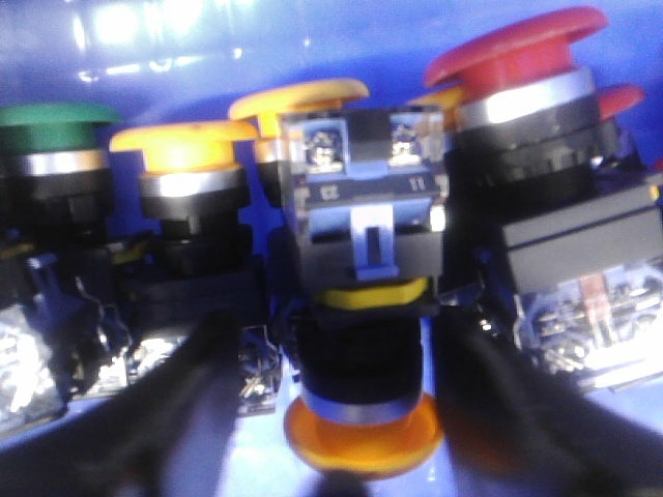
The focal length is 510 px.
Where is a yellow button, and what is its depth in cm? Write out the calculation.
Pixel: (323, 93)
Edge pixels: (251, 118), (367, 89)
Size in the image = √((367 − 251)² + (118 − 89)²) = 120 px
True size ≈ 3.1 cm
Distance from the camera = focal length × true size ÷ size in the image = 510 × 3.1 ÷ 120 = 13.2 cm
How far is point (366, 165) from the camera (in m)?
0.096
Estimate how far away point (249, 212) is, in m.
0.159
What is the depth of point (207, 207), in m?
0.130
